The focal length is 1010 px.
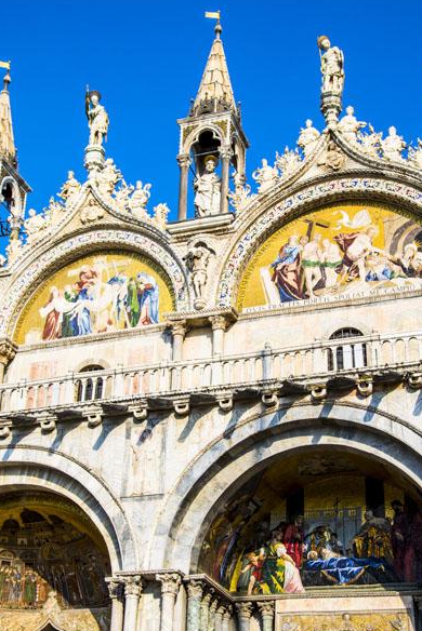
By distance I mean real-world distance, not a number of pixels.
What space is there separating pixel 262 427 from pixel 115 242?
299 inches

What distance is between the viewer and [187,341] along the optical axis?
21.5 meters

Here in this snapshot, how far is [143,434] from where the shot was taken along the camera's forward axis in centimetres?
1820

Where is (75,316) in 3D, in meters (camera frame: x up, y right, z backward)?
(-0.01, -3.09, -23.04)

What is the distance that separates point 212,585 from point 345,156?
9665 millimetres

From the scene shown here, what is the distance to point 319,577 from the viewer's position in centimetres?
1834

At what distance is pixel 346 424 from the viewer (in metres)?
17.1

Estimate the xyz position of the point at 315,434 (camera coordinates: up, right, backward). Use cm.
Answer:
(-207, 181, -1737)

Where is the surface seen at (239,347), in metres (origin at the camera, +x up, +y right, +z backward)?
(-0.67, 0.60, -21.00)

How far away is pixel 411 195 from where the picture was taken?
68.7 ft

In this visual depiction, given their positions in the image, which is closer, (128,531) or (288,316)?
(128,531)

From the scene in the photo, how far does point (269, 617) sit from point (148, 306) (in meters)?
7.46

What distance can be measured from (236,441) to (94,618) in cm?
507

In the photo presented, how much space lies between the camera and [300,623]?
18.1 metres

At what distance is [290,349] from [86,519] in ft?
17.3

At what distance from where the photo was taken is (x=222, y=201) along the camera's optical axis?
22889 mm

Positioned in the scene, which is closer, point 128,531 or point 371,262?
point 128,531

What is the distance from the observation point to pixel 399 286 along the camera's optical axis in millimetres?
20235

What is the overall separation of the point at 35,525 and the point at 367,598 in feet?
22.6

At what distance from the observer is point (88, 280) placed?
76.8ft

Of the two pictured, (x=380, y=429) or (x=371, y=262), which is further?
(x=371, y=262)
